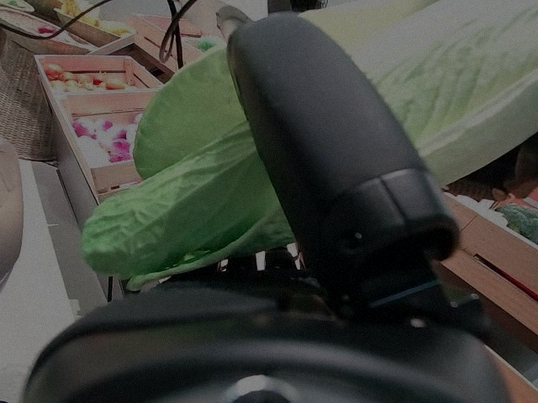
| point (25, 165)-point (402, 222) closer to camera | point (402, 222) |
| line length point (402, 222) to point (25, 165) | 1536 millimeters |
